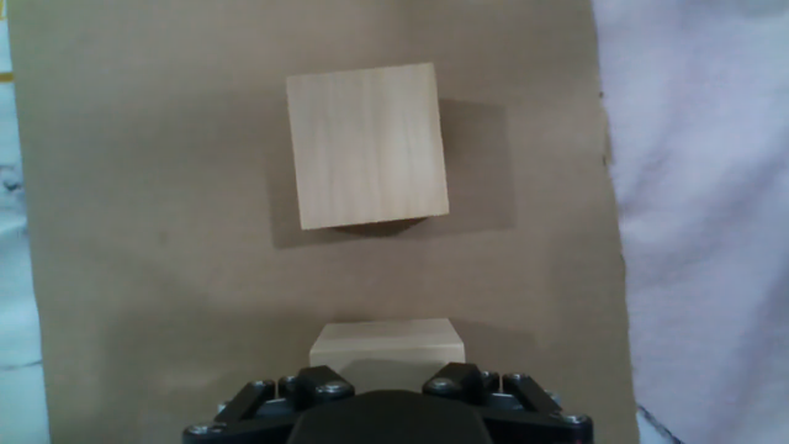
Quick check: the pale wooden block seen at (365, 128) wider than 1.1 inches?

yes

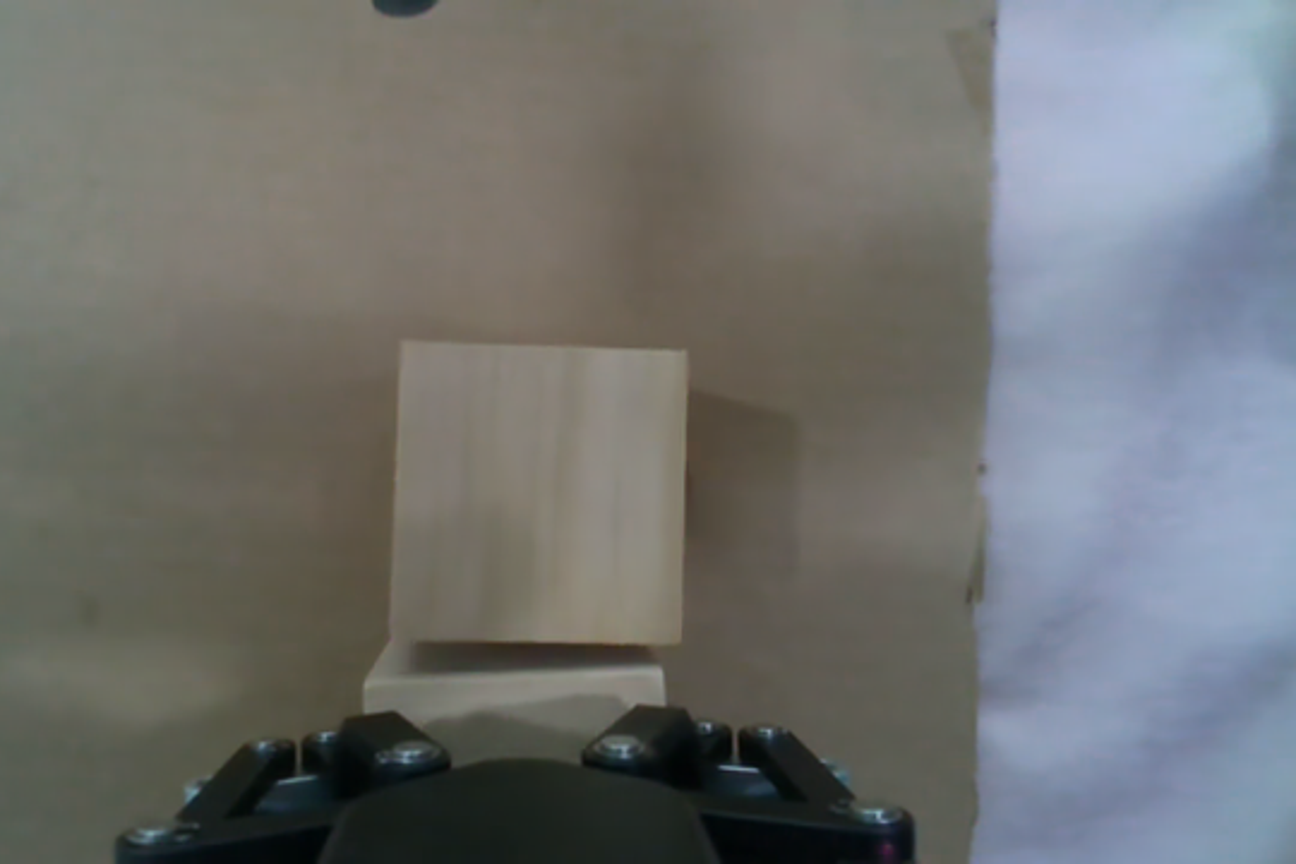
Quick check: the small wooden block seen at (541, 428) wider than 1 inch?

yes

